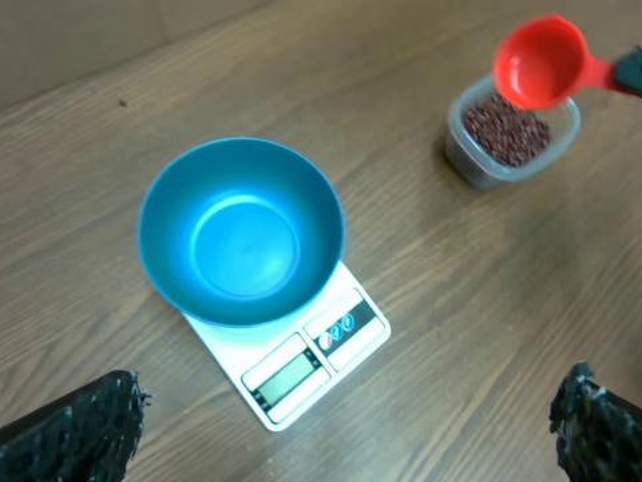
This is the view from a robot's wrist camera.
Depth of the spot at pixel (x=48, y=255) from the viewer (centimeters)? 43.8 cm
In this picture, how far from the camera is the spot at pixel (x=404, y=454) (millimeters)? 414 mm
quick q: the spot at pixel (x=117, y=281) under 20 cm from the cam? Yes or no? no
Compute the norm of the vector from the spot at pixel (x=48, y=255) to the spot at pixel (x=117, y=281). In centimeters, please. 7.0 cm
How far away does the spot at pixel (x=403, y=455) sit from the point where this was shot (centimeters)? 41.4 cm
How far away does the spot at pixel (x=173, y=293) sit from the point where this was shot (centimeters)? 35.2 cm
